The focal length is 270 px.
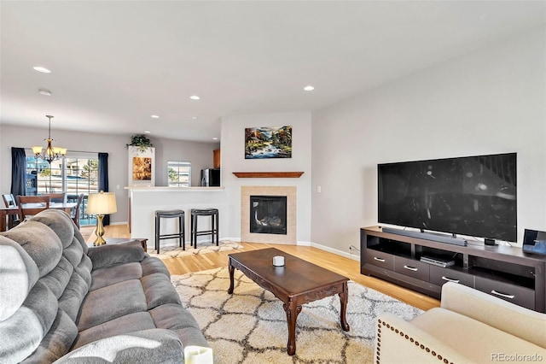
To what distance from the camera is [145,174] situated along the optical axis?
7598 millimetres

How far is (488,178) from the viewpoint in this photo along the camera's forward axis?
2498 millimetres

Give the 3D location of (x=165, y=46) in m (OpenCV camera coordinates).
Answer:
(-1.08, -1.35, 2.70)

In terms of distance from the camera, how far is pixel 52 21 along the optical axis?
2.27m

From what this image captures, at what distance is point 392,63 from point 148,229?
4520mm

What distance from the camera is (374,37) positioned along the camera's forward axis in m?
2.54

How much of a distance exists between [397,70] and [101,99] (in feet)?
14.5

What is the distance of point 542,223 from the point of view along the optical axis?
2359 millimetres

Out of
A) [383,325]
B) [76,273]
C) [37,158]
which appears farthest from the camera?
[37,158]

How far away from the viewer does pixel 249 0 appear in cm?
203

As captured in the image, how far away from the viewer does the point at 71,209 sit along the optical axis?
16.8 feet

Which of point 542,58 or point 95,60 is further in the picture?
point 95,60

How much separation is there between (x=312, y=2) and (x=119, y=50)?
200 centimetres

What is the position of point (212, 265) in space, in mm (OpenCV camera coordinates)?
(-839, 1160, 3766)

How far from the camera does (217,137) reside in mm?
8078

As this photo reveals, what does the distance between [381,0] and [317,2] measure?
0.48 meters

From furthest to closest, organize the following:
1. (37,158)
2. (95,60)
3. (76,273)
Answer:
(37,158) → (95,60) → (76,273)

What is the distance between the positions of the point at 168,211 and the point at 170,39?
2926mm

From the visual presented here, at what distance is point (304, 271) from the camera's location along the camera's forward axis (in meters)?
2.29

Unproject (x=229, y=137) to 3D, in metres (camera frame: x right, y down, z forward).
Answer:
(-0.89, -0.90, 5.45)

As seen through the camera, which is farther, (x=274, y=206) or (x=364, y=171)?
(x=274, y=206)

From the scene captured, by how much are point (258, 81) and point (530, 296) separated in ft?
11.5

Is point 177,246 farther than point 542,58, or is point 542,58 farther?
point 177,246
